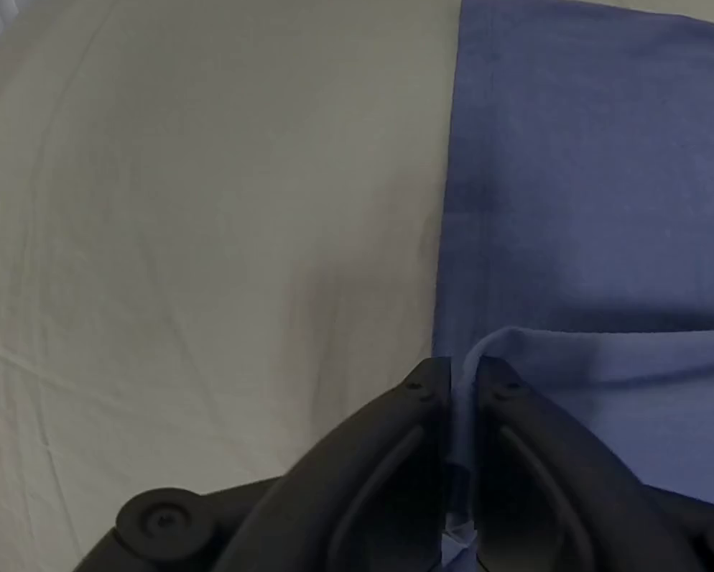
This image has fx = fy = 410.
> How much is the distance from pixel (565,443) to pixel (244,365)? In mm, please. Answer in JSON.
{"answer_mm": 125}
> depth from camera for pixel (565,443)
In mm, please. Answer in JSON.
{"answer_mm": 70}
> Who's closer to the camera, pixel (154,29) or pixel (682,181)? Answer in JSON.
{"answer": "pixel (682,181)"}
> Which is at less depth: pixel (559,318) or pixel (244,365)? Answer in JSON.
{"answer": "pixel (559,318)"}
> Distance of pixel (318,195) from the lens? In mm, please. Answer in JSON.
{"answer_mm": 180}
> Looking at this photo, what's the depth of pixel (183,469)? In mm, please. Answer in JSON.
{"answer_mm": 156}
